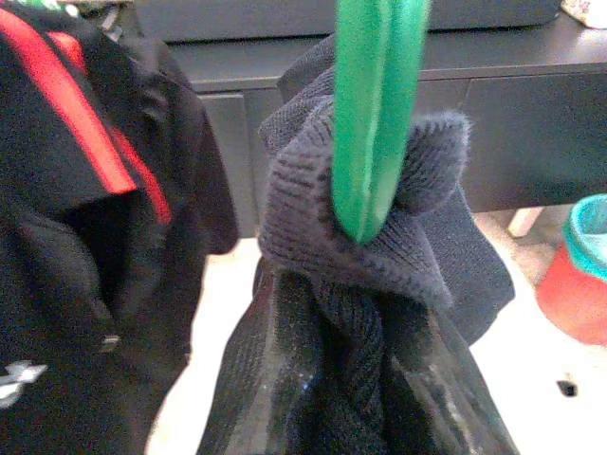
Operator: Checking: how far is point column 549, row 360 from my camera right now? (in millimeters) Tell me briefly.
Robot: Point column 549, row 360 sits 858 millimeters from the camera.
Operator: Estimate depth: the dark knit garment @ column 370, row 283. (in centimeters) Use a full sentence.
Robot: The dark knit garment @ column 370, row 283 has a depth from the camera of 6.1 centimeters.
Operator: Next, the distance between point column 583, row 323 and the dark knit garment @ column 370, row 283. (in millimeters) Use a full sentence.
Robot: Measured point to point, point column 583, row 323 and the dark knit garment @ column 370, row 283 are 991 millimeters apart.
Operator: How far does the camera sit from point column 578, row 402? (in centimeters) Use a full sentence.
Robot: Point column 578, row 402 appears at a camera distance of 79.8 centimeters.
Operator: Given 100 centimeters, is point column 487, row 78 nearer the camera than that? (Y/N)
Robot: Y
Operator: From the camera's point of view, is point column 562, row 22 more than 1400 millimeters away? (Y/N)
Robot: N
